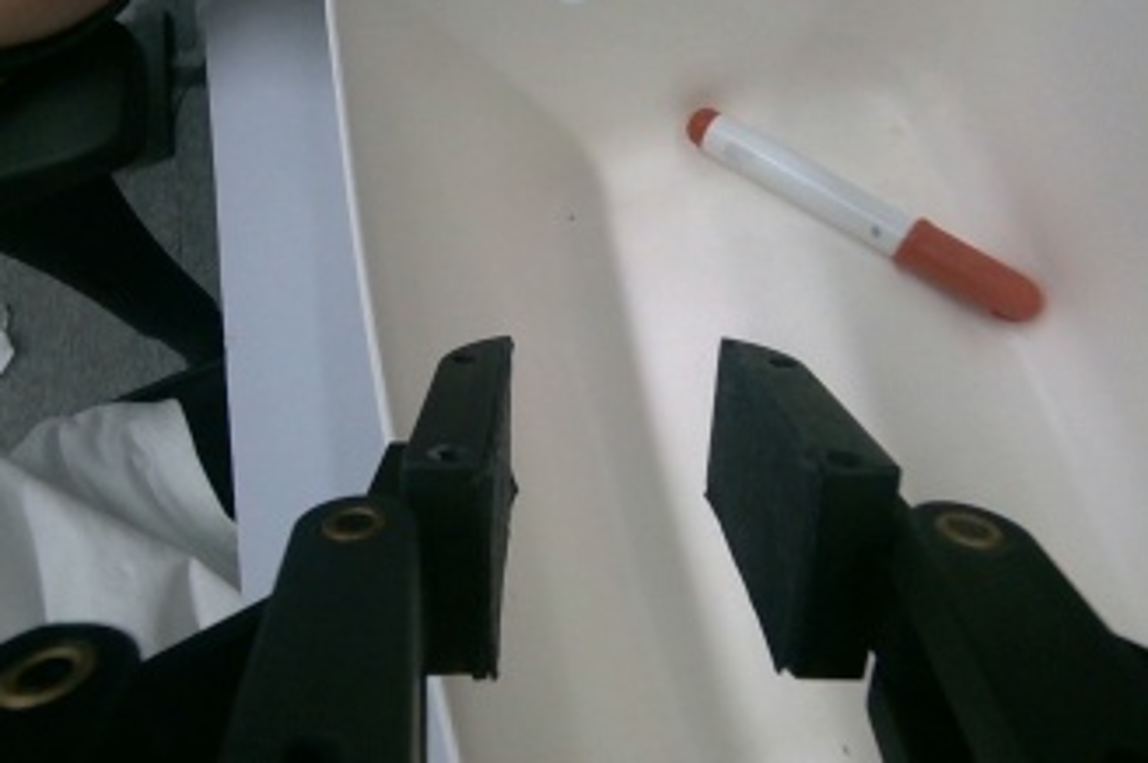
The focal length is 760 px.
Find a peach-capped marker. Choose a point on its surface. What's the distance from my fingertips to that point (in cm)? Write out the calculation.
Where the fingertips would meet: pixel (598, 387), depth ≈ 11.2 cm
Peach-capped marker: pixel (929, 250), depth ≈ 25.1 cm
Forward = object depth − fingertip depth = 25.1 − 11.2 = 13.9 cm
Right of the fingertips ≈ 12.1 cm
Down from the fingertips ≈ -3.7 cm
Total distance = √(forward² + right² + down²) = √(13.9² + 12.1² + (-3.7)²) = 18.8 cm
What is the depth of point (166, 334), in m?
0.56
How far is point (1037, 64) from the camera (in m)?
0.23
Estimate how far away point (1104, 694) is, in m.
0.05
